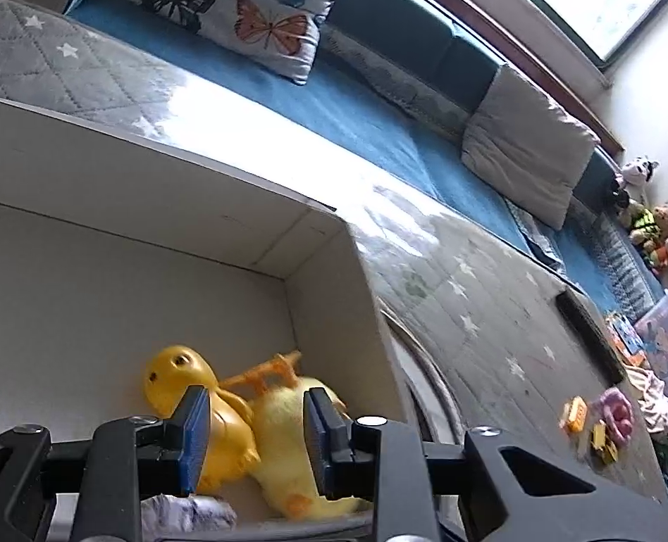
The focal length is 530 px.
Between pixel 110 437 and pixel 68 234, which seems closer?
pixel 110 437

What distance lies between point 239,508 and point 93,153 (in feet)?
0.61

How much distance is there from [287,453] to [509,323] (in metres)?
0.38

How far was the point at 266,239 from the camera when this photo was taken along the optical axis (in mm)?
320

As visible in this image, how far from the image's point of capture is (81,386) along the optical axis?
0.718 feet

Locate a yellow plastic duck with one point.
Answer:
(182, 376)

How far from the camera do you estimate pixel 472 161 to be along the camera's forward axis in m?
1.89

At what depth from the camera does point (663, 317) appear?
177.6cm

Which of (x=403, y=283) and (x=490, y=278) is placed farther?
(x=490, y=278)

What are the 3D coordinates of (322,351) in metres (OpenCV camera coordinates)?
(-0.006, 0.048, 0.310)

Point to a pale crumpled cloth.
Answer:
(189,514)

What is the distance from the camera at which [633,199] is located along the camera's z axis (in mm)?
2255

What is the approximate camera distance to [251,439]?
220 millimetres

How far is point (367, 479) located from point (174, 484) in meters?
0.04

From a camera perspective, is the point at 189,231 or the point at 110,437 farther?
the point at 189,231

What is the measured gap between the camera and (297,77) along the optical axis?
4.611 ft

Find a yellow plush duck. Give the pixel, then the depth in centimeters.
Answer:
(285, 445), 22.4 centimeters

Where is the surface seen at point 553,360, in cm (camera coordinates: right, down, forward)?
(25.4, 10.1, 55.8)

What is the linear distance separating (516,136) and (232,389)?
1927mm

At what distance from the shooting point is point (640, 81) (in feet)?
8.04
